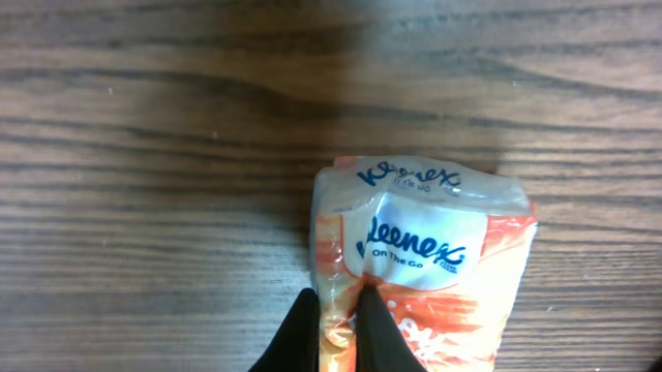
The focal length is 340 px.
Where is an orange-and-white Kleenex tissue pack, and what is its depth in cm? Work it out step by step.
Position in the image: (424, 231)
Edge pixels: (314, 264), (524, 264)
Size in pixels = 524 − 314 = 210 px
Physical size ≈ 5.4 cm
Depth = focal length × physical size / size in pixels = 340 × 5.4 / 210 = 8.7 cm
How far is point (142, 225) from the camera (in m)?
0.095
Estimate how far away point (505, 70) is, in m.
0.082
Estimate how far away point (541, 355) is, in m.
0.130
